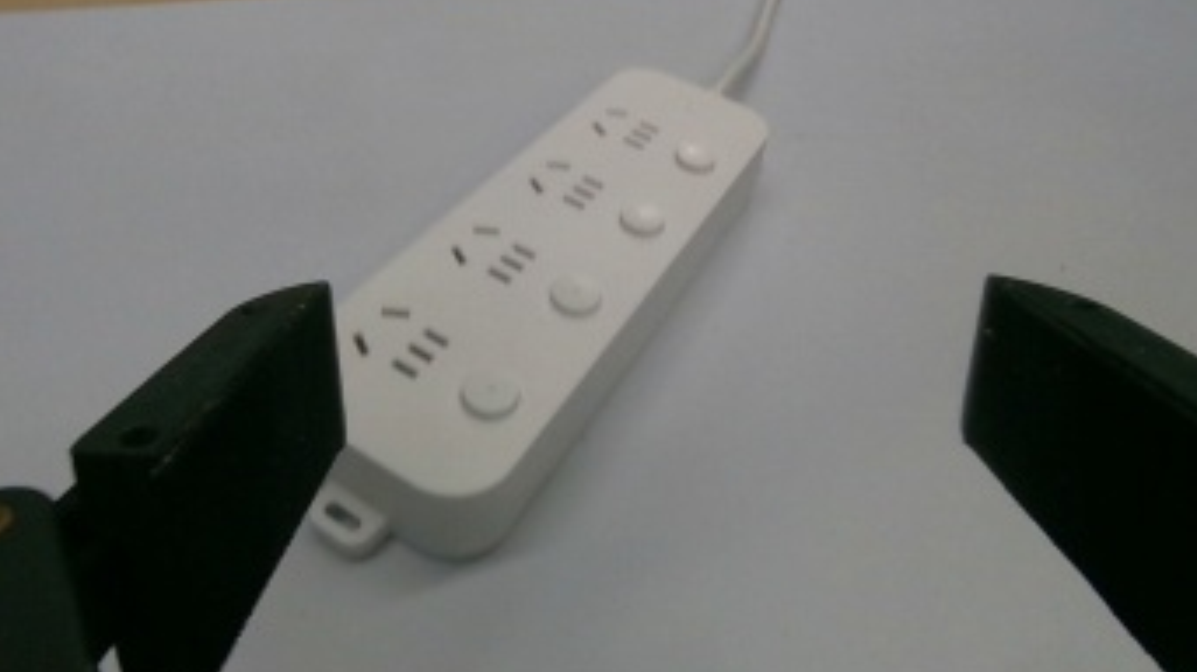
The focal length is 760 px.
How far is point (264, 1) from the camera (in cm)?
37.8
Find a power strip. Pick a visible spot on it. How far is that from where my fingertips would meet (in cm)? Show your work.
Where the fingertips would meet: pixel (636, 323), depth ~ 11.4 cm
Power strip: pixel (495, 330), depth ~ 20.7 cm
Ahead = object depth - fingertip depth = 20.7 - 11.4 = 9.3 cm
Right of the fingertips ~ -3.0 cm
Down from the fingertips ~ 0.8 cm
Straight-line distance = sqrt(ahead**2 + right**2 + down**2) = sqrt(9.3**2 + (-3.0)**2 + 0.8**2) = 9.8 cm
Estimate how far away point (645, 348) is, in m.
0.248
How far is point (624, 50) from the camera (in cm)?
38.1
